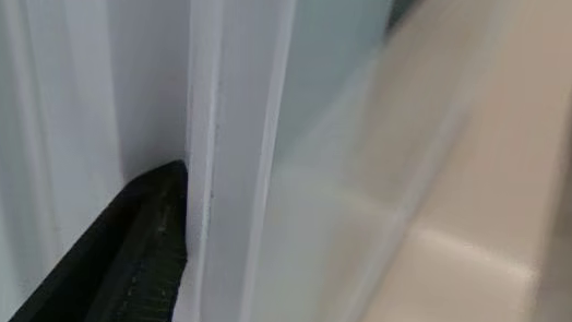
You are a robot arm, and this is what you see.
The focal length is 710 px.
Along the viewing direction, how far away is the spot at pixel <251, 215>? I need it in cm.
Around 13.8 cm
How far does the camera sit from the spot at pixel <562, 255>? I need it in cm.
Around 179.9 cm
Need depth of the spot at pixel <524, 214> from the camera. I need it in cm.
Around 43.5 cm
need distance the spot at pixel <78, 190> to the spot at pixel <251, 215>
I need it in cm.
Around 3.6 cm
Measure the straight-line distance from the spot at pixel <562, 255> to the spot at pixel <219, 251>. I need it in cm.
Around 182.9 cm
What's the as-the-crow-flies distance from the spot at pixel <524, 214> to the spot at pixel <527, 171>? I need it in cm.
Around 4.5 cm
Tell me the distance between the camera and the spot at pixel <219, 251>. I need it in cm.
Around 14.6 cm
